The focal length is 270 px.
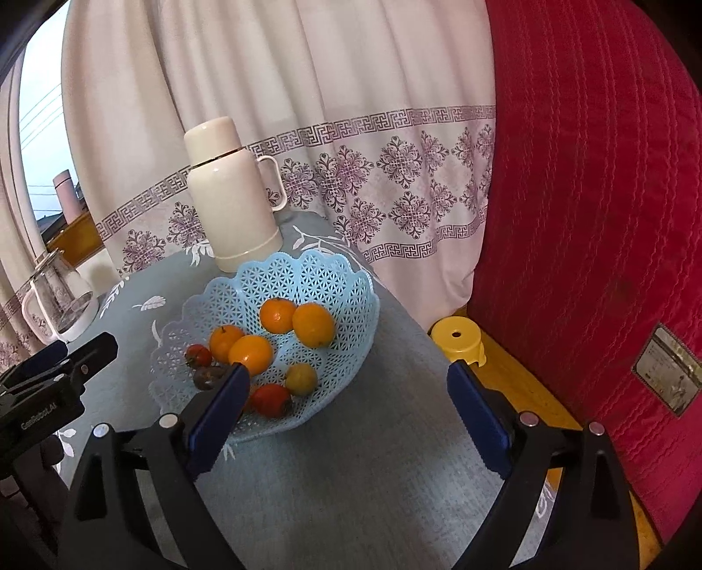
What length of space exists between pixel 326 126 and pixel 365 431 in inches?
23.19

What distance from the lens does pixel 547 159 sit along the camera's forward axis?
1.947 feet

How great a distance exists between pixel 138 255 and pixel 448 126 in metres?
0.95

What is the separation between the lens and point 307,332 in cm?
23.2

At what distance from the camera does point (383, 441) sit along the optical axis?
6.19 inches

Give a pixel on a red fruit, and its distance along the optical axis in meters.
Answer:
(270,400), 0.175 meters

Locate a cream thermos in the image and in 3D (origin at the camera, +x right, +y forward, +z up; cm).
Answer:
[229,193], at (-17.5, 35.5, 14.1)

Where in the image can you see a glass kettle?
(57,303)

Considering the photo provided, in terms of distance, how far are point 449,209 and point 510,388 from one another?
70.6 centimetres

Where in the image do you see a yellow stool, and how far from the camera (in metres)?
(458, 342), 0.947 metres

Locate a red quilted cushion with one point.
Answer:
[593, 197]

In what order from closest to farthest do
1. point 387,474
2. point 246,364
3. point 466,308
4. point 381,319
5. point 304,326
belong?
1. point 387,474
2. point 246,364
3. point 304,326
4. point 381,319
5. point 466,308

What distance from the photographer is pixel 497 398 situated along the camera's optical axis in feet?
0.25

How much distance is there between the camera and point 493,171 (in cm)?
83.2

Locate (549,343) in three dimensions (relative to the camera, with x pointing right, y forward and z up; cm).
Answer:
(71.6, 75.4, -19.3)

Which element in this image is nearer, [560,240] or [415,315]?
[560,240]

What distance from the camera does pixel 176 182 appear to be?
50.7 centimetres

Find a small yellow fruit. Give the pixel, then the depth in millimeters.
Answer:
(302, 377), 196 millimeters

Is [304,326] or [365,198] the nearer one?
[304,326]

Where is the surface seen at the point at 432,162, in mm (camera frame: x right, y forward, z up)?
(255, 729, 383)

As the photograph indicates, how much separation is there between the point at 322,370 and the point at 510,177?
924mm

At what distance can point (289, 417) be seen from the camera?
0.18m

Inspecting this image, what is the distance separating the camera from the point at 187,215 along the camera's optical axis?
558 mm
